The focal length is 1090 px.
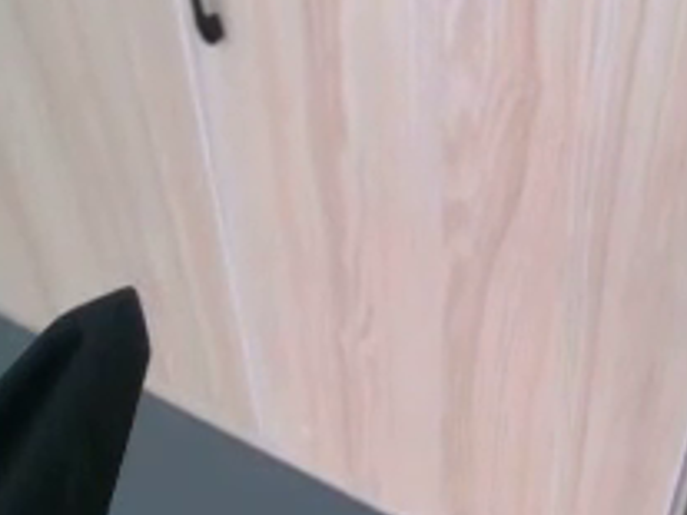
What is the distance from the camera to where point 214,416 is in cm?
114.8

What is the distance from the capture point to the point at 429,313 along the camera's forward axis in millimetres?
843

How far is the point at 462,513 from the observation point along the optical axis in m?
0.986

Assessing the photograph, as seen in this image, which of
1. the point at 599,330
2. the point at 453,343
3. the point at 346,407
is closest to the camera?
the point at 599,330

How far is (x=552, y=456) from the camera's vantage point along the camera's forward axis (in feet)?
2.843

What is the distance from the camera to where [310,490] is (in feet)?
3.781

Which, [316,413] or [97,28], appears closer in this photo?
[97,28]

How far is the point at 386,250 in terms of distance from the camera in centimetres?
82.7

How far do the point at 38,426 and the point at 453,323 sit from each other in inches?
29.11

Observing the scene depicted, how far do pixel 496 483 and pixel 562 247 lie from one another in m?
0.290

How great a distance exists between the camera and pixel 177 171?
0.911 meters

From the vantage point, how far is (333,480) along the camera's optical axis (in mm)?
1084

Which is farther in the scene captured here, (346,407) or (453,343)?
(346,407)

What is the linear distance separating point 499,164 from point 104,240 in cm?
46.2

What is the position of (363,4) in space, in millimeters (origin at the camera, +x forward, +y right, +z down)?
(699, 14, -154)

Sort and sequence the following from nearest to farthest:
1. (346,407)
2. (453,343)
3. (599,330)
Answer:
1. (599,330)
2. (453,343)
3. (346,407)

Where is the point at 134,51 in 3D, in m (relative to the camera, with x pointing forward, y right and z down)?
(0.852, -0.153, -0.150)

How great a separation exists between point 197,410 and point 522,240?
20.71 inches

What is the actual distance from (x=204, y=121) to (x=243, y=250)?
0.125 meters

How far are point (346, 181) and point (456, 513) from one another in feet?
1.187

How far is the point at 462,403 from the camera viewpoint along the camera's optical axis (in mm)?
887

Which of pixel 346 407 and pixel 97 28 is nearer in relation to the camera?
pixel 97 28

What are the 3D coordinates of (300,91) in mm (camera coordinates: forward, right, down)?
(774, -28, -112)
